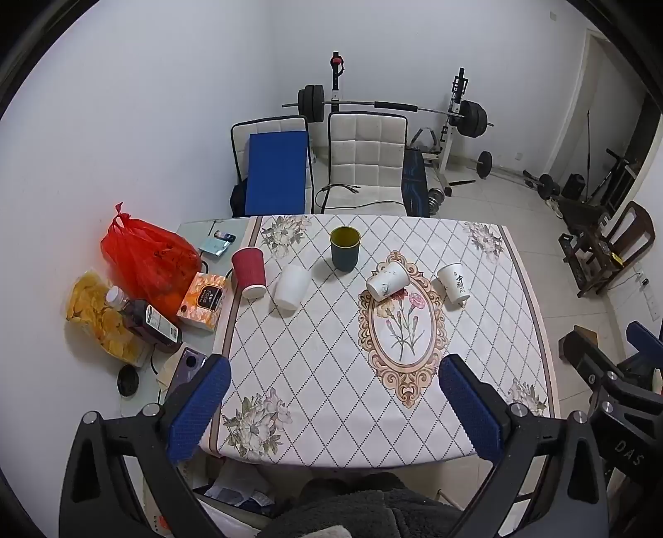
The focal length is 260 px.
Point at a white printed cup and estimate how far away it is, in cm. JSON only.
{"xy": [388, 280], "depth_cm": 57.5}
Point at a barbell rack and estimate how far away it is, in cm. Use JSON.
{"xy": [394, 106], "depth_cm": 155.8}
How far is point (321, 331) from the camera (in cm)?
57.4
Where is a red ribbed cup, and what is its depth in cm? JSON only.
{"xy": [250, 272], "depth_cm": 58.9}
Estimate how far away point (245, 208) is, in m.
1.148
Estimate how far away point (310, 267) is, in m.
0.671
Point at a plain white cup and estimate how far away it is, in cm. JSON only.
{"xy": [292, 287], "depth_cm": 57.2}
